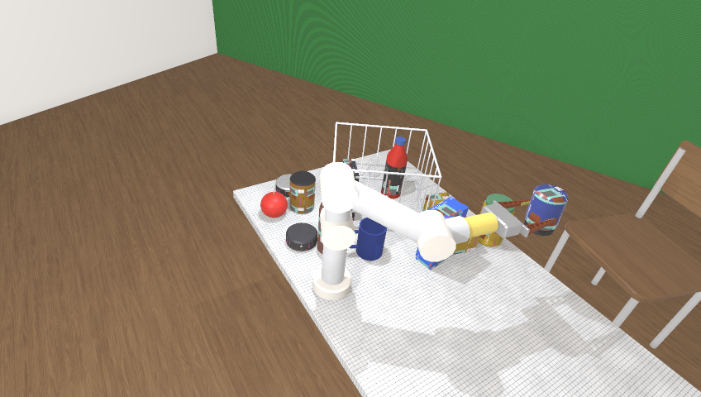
Between the bottle at (397, 165) and the jar at (546, 207), which is further from where the shot was taken?
Answer: The bottle
Estimate depth: point (537, 222).
Answer: About 0.89 m
The can at (302, 192) nearer to the lens than point (117, 318)?
Answer: Yes
Estimate, in the real 3D scene, the distance from the bottle at (397, 165) to the can at (302, 192).
Answer: About 0.30 m
Does point (52, 392) sit beyond the 3.3 m mark from the camera?
Answer: No
Work out how far the jar at (546, 207) is from point (537, 222).
Answer: About 0.04 m
